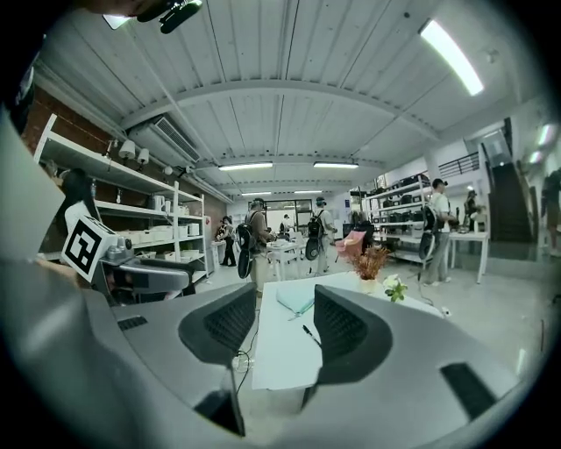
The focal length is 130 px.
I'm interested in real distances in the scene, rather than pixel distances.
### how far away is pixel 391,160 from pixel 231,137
4244 mm

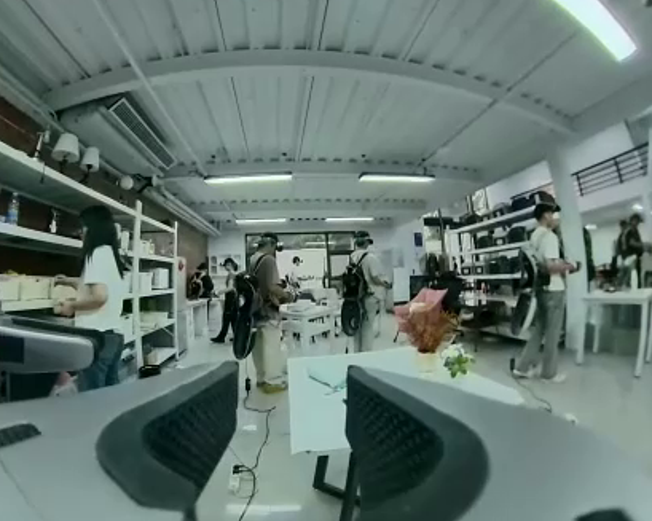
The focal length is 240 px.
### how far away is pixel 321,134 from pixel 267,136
671 mm

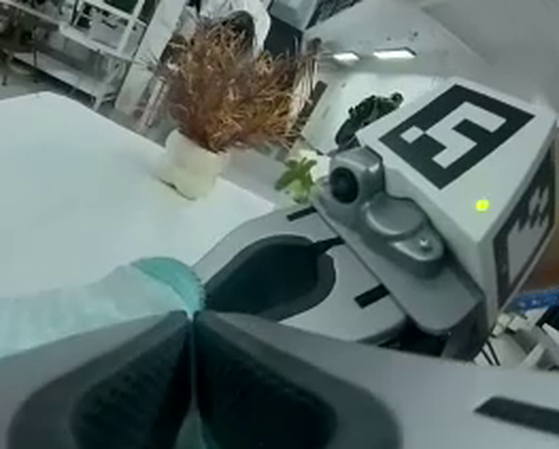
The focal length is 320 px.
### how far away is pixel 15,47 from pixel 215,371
3442 mm

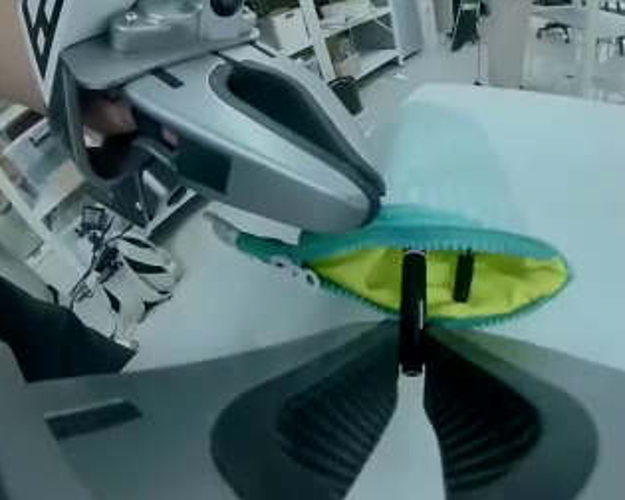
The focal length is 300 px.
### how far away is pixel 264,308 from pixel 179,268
1508 mm

